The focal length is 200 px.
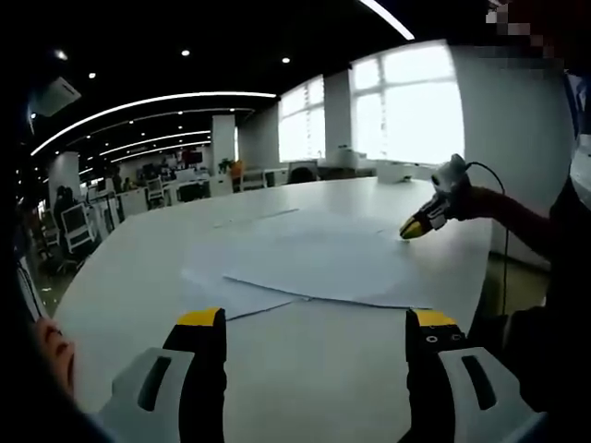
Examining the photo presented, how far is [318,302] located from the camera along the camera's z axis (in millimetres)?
214

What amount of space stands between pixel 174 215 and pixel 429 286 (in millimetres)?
827

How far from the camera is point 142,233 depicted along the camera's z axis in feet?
1.482

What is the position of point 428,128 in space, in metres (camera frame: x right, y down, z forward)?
(1.637, -1.311, 1.958)

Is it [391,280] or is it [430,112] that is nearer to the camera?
[391,280]

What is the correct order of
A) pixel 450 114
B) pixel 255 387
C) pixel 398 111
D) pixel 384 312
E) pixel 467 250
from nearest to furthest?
pixel 255 387, pixel 384 312, pixel 467 250, pixel 450 114, pixel 398 111

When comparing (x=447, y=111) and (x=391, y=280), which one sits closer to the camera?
(x=391, y=280)

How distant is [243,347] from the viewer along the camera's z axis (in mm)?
148

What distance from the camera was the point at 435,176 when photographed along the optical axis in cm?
32.0

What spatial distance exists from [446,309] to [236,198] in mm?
913

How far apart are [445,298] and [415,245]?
0.170m

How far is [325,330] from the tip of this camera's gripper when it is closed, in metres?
0.072

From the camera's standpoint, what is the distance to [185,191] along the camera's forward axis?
10.576ft

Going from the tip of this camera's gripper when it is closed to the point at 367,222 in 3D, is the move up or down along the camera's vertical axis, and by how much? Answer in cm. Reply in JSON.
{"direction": "up", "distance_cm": 6.2}

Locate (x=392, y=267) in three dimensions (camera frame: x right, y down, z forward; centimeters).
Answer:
(13.6, 6.2, 27.7)

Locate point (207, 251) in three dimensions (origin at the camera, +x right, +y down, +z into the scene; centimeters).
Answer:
(-19.3, 4.7, 34.4)

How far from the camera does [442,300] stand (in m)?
0.186

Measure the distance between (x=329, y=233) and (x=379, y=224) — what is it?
14.2 centimetres

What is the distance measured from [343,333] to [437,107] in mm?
2816

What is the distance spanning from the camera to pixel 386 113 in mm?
2409

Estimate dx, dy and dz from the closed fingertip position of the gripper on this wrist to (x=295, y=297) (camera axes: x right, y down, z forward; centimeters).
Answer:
(-0.9, 3.4, 9.8)

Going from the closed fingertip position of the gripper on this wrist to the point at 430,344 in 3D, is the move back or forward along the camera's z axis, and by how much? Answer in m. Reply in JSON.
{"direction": "back", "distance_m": 0.064}

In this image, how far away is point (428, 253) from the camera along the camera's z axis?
0.308 meters

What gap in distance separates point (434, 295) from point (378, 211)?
0.412 m

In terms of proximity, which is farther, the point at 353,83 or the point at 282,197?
the point at 353,83

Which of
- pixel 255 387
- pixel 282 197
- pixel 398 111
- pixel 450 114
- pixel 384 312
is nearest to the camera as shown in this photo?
pixel 255 387

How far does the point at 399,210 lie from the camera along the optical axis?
0.581 m
